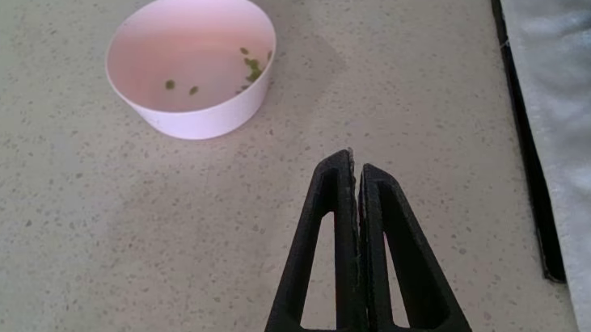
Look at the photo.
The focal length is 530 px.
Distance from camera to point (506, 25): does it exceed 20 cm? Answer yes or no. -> yes
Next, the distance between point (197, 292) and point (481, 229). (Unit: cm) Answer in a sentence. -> The distance of point (197, 292) from point (481, 229) is about 18.1 cm.
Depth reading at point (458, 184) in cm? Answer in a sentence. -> Looking through the camera, point (458, 184) is about 35.1 cm away.
